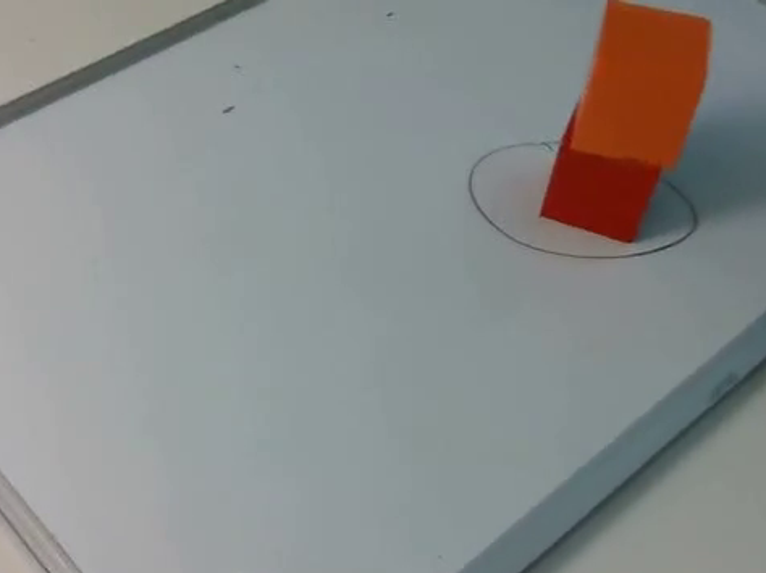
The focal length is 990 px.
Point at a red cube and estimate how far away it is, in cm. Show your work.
Pixel: (597, 191)
Opposite edges: (555, 163), (649, 199)
Size in the image = sqrt((649 - 555)^2 + (199 - 163)^2) = 101 px
Real size: about 5.0 cm
Depth = focal length * real size / size in the image = 990 * 5.0 / 101 = 49.0 cm
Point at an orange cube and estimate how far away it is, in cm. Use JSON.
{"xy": [642, 79], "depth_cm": 44.8}
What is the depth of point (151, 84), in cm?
58.8
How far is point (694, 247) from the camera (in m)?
0.517
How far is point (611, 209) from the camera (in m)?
0.502
